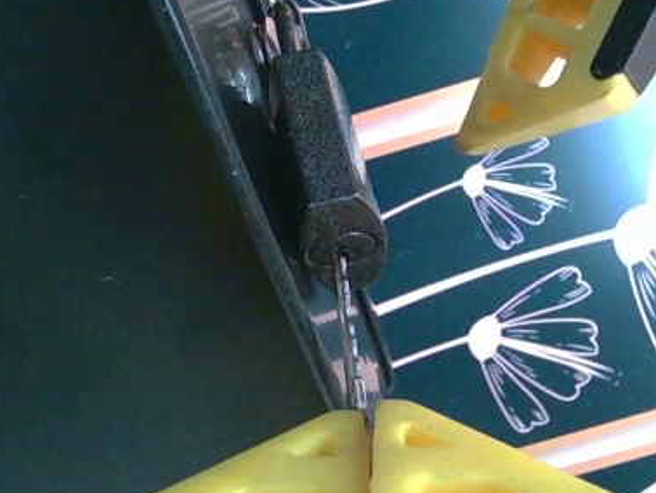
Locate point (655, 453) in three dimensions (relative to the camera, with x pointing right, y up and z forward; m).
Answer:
(0.317, -0.200, 0.666)

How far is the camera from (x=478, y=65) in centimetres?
61.0

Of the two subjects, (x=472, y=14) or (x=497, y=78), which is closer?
(x=497, y=78)

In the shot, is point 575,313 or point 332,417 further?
point 575,313

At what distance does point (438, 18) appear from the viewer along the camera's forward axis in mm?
605

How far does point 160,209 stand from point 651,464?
697mm

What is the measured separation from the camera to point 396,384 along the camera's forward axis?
66.7 cm

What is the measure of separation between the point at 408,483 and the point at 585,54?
8.9 centimetres

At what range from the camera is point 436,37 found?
608 mm

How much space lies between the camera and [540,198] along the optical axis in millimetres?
629

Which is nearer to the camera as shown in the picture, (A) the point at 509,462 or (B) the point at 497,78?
(A) the point at 509,462

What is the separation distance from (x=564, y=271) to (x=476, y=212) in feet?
0.331

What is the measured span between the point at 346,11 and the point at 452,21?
0.097 m

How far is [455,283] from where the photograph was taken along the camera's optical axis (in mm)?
648

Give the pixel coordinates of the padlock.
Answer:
(323, 157)

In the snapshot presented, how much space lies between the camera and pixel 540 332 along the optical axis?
65.2 cm

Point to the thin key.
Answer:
(353, 349)

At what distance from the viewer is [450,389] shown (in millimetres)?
666

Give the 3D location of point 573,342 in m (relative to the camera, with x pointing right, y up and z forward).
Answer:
(0.234, -0.091, 0.651)
